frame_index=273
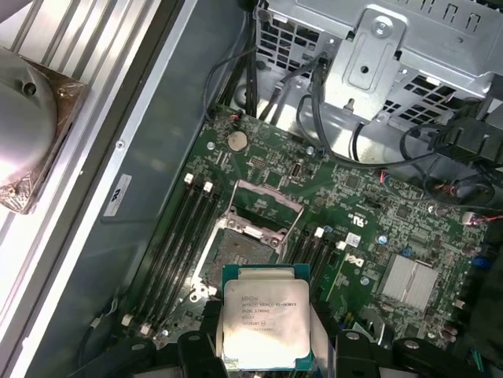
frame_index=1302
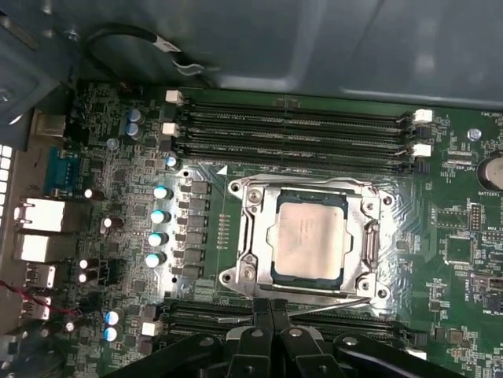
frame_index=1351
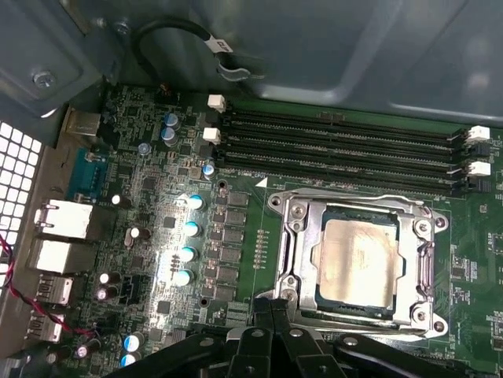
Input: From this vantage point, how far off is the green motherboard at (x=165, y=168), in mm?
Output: 184 mm
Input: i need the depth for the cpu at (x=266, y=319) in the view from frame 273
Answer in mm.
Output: 155 mm
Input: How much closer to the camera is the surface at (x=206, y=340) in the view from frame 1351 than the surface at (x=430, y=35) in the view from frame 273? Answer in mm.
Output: 134 mm
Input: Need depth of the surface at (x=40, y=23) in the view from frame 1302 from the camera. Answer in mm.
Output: 136 mm
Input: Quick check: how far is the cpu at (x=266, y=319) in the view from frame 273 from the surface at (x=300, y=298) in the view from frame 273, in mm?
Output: 20 mm
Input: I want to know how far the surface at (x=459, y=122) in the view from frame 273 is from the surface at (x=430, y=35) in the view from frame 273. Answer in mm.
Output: 72 mm
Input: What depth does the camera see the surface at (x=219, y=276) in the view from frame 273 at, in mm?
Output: 306 mm
